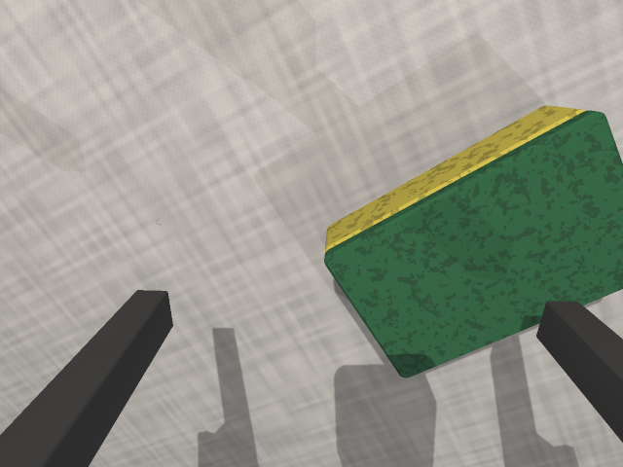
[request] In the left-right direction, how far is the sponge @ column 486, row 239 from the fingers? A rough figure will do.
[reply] For the fingers to line up with the sponge @ column 486, row 239, the hand should shift 0.04 meters to the right.
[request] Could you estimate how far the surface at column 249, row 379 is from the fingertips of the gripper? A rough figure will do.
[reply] The surface at column 249, row 379 sits 0.10 meters from the gripper's fingertips.
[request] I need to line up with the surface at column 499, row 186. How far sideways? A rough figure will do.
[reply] With respect to the gripper tips, the lateral displacement of the surface at column 499, row 186 is 0.04 meters to the right.
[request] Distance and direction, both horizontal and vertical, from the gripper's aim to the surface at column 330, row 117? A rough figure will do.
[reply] For a straight-on approach to the surface at column 330, row 117, shift the end effector 0.01 meters to the left and 0.05 meters up.
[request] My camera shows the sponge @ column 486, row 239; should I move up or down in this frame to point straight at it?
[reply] In the camera picture, the vertical way to aim at the sponge @ column 486, row 239 is up.
